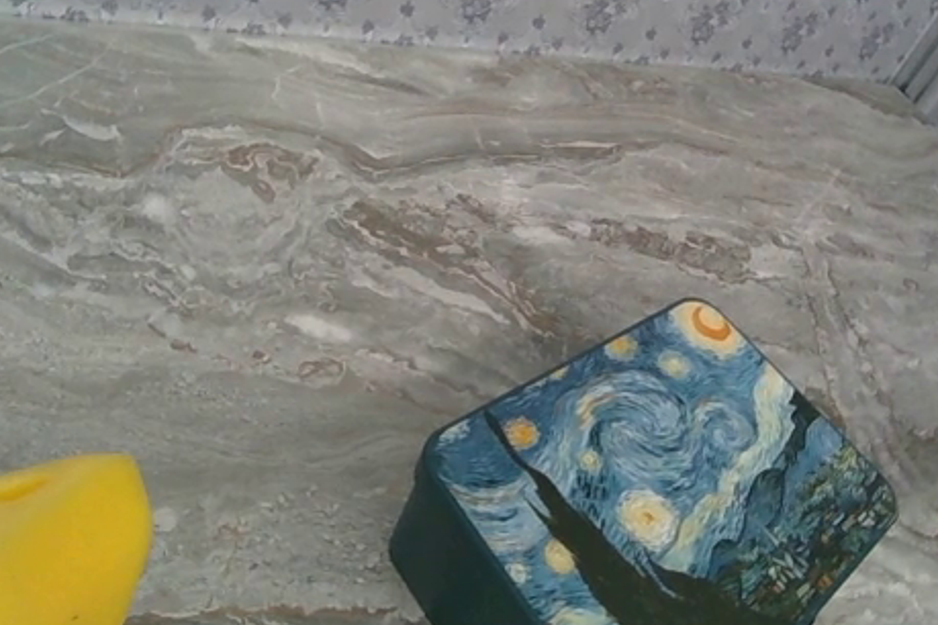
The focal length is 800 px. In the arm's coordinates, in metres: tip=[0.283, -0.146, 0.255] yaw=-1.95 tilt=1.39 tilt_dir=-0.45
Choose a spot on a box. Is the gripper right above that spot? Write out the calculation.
Box: at (665, 507)
Spot straight below the gripper: below the image
Error right in the image ≈ 0.112 m
Error up in the image ≈ 0.114 m
Image right, in the arm's axes = (cos(yaw), sin(yaw)) = (cos(-1.95), sin(-1.95)) = (-0.370, -0.929)
Image up, in the arm's axes = (-sin(yaw), cos(yaw)) = (0.929, -0.370)
Move = error right · image right + error up · image up = 0.112 · (-0.370, -0.929) + 0.114 · (0.929, -0.370) = (0.064, -0.146) m
Target = tip + move = (0.283, -0.146) + (0.064, -0.146) = (0.347, -0.292) m
Length of the move = √(0.064² + (-0.146)²) = 0.159 m
Lined up (within 0.02 m)? 0.159 ≥ 0.02, so no
